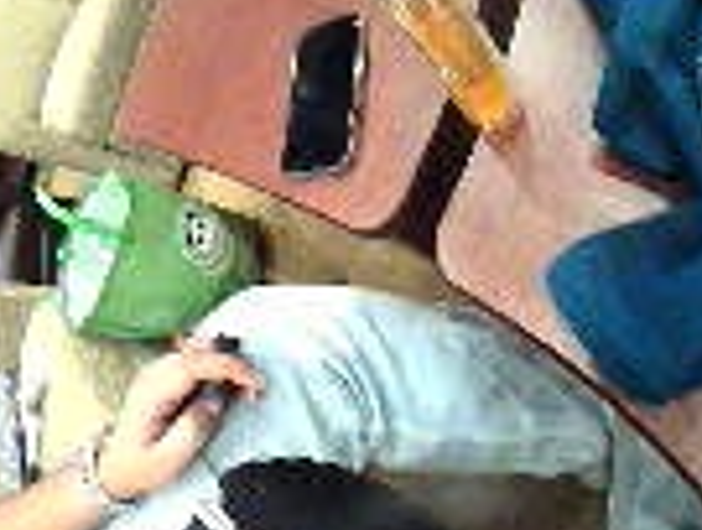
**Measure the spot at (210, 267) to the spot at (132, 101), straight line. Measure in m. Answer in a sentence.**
The spot at (210, 267) and the spot at (132, 101) sit about 0.346 m from each other.

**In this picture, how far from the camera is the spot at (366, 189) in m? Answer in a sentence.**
From the lens, the spot at (366, 189) is about 0.328 m away.

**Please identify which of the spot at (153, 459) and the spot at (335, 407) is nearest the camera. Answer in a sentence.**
Checking the spot at (153, 459) against the spot at (335, 407), the one with less depth is the spot at (153, 459).

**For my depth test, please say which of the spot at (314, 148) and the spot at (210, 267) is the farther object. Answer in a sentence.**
Comparing how far the spot at (314, 148) and the spot at (210, 267) are from the camera, the farther is the spot at (210, 267).

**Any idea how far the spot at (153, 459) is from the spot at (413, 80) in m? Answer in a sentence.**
The direct distance between the spot at (153, 459) and the spot at (413, 80) works out to 0.363 m.

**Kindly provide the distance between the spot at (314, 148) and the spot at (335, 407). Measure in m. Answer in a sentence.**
In the real scene, the spot at (314, 148) and the spot at (335, 407) are separated by 0.219 m, point to point.

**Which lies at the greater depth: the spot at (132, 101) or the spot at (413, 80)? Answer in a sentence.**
Between the spot at (132, 101) and the spot at (413, 80), the one lying at greater depth is the spot at (132, 101).

